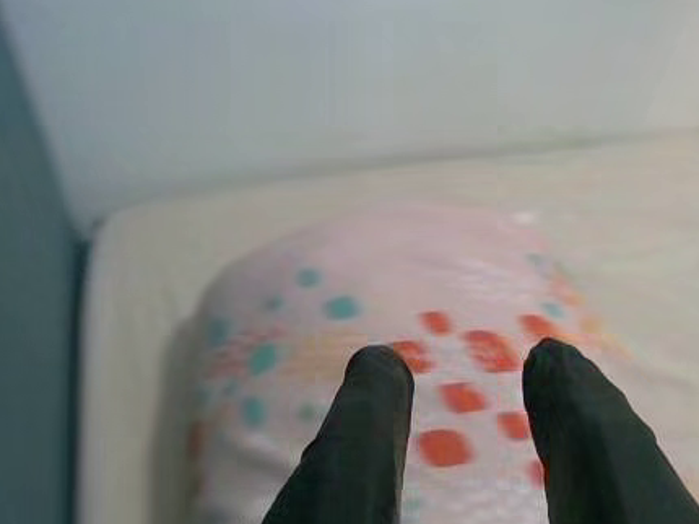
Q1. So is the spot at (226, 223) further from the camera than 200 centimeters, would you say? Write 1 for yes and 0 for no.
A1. 0

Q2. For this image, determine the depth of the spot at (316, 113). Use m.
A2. 0.890 meters.

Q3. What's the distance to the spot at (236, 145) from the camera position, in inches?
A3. 35.0 inches.

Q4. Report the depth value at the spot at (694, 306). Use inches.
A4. 28.6 inches.

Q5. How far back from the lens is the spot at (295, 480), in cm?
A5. 7.3 centimeters.

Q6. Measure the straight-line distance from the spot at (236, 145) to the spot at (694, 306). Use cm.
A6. 59.6 centimeters.

